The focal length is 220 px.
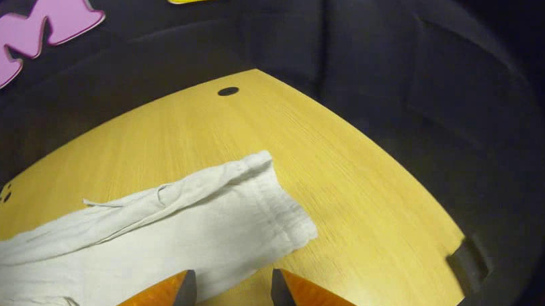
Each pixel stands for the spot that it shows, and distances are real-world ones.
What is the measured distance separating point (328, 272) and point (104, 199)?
1.180ft

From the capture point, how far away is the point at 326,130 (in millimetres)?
380

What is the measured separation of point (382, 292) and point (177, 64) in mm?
664

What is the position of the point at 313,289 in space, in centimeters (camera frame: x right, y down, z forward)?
(2.8, 8.4, 9.7)

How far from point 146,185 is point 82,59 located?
0.410 metres

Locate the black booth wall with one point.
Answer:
(369, 70)

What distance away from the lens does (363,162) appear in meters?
0.313

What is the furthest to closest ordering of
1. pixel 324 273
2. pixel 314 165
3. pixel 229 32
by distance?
pixel 229 32
pixel 314 165
pixel 324 273

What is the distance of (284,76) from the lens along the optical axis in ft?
2.298

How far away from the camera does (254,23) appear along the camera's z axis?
526mm

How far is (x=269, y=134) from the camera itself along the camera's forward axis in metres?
0.377

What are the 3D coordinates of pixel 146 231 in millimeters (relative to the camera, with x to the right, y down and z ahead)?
(-148, 104, 209)

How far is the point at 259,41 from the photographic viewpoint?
58.6 cm

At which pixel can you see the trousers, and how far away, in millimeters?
(149, 237), 203 millimeters

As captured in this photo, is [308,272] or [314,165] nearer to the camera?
[308,272]

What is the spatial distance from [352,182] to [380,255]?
0.392ft

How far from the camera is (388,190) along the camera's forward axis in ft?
0.874

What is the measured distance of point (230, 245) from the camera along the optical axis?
0.202 metres

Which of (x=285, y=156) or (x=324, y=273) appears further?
(x=285, y=156)
